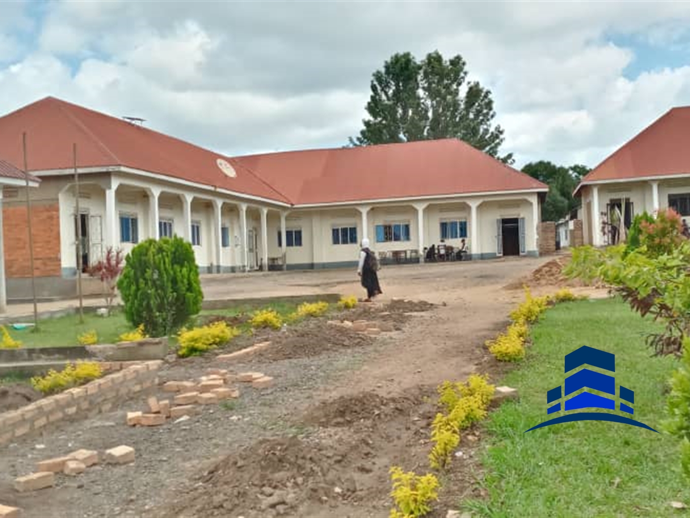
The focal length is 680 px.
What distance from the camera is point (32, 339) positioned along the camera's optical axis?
33.6 ft

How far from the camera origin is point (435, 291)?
1659 centimetres

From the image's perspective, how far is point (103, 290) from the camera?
1791 centimetres

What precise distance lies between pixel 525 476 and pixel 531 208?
28.3m

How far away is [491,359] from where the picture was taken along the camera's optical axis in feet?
23.1

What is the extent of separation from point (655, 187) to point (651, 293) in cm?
2552

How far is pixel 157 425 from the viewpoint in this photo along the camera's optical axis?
576 cm

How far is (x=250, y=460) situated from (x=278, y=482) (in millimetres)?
355

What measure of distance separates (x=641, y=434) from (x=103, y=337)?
26.1 feet

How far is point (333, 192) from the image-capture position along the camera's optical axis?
1293 inches

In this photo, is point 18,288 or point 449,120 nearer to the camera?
point 18,288

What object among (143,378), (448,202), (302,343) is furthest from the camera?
(448,202)

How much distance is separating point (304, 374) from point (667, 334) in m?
3.62

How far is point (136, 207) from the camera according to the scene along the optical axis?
76.1 ft

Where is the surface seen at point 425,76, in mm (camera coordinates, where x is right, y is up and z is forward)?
(5523, 12592, 47031)

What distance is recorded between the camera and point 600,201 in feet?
96.2

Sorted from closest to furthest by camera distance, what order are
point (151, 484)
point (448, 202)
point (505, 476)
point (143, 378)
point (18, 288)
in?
1. point (505, 476)
2. point (151, 484)
3. point (143, 378)
4. point (18, 288)
5. point (448, 202)

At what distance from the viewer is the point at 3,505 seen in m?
4.00

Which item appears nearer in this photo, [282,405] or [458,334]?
[282,405]

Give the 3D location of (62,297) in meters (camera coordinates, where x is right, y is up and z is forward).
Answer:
(-7.74, -1.06, 18.70)

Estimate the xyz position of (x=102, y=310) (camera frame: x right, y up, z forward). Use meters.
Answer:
(-4.92, -1.03, 13.83)

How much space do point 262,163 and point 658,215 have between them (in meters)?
26.8

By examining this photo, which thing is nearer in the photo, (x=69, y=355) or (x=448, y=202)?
(x=69, y=355)
